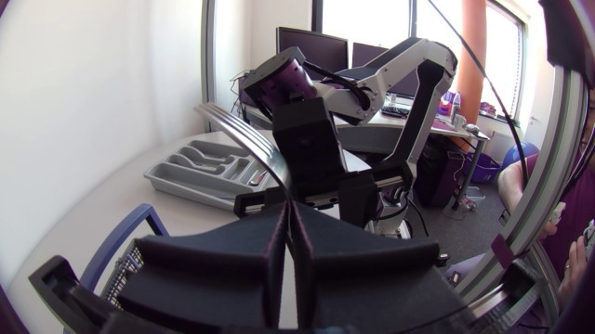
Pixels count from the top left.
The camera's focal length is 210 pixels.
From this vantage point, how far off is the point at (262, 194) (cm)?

Around 18.7 centimetres.

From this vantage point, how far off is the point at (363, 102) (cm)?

Around 24.2 centimetres.

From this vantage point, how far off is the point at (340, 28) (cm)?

Around 201.8 centimetres.

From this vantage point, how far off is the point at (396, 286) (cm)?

Around 3.5 centimetres.

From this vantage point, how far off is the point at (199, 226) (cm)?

Around 44.5 centimetres.

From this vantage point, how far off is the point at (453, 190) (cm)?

Around 140.8 centimetres.

